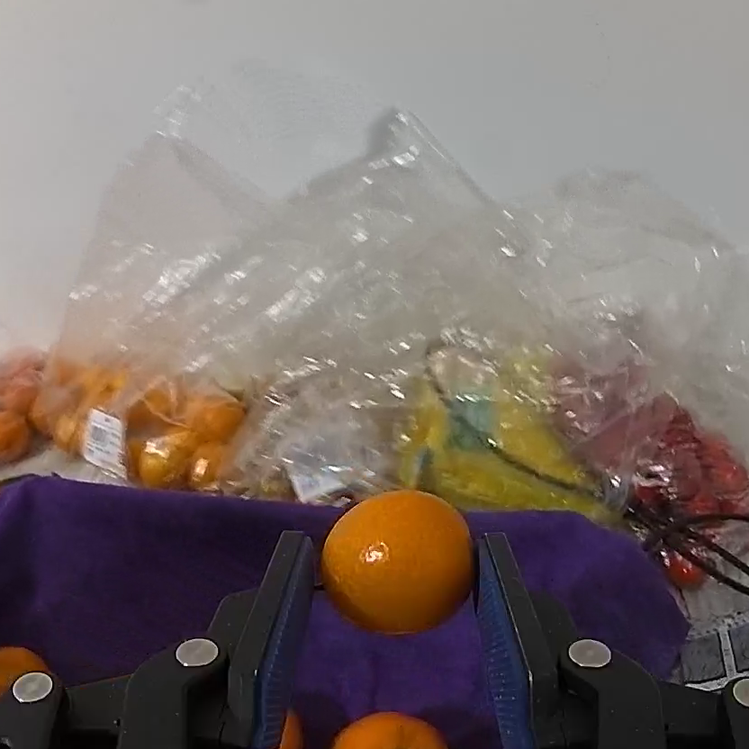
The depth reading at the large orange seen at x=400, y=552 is 4 inches.
